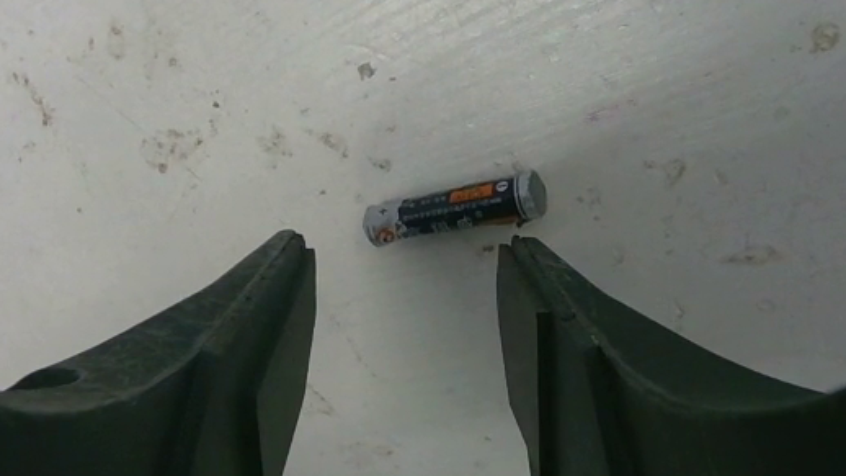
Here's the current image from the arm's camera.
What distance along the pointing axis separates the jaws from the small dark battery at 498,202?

0.009 m

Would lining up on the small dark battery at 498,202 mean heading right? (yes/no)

yes

